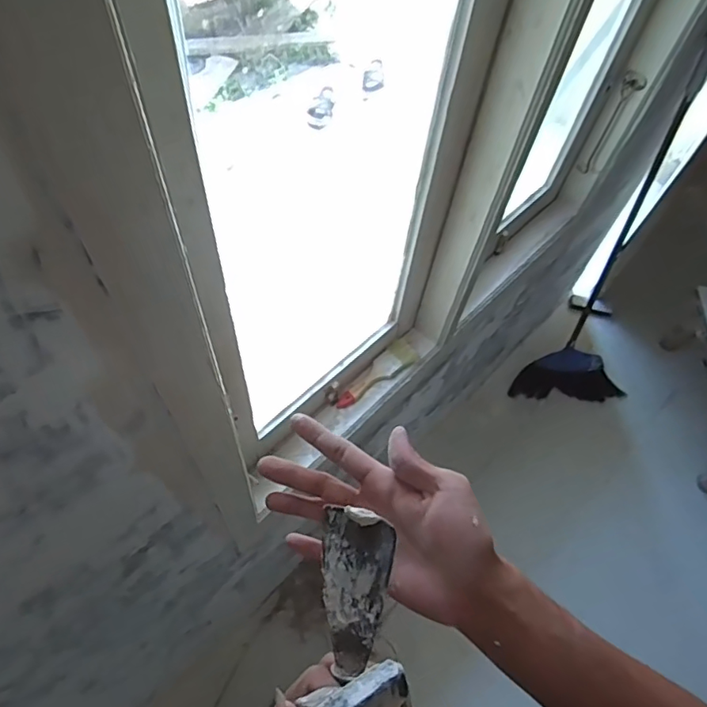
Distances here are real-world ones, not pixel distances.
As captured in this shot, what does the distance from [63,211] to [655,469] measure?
5.953ft

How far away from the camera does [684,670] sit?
155.2 cm

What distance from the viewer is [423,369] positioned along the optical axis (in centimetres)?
109.0

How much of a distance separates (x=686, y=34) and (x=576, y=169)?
27.6 cm

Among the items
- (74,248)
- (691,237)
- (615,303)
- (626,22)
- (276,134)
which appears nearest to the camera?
(74,248)

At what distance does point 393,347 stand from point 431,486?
2.282 ft

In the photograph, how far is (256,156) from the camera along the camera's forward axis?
7.437 feet

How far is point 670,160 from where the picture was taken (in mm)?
2143

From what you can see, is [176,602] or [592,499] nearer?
[176,602]

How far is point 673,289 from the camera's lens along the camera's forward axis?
5.654ft

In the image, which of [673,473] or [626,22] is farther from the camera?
[673,473]

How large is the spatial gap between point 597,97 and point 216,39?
6.383 ft

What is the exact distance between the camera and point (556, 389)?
1739 millimetres

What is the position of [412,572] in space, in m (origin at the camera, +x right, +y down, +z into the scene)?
(0.040, 0.148, 0.347)

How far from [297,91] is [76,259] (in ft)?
8.26

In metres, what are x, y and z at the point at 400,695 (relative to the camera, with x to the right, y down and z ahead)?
(0.024, 0.176, 0.257)

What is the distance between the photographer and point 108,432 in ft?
1.29

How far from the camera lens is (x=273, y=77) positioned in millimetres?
2584

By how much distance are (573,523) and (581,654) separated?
4.867 feet

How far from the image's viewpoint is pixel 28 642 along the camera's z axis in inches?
19.92

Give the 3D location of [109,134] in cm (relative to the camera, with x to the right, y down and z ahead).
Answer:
(-11.5, -10.0, 26.3)

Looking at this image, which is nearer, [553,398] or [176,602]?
[176,602]

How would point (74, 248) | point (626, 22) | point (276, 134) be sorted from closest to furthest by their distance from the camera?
point (74, 248) < point (626, 22) < point (276, 134)
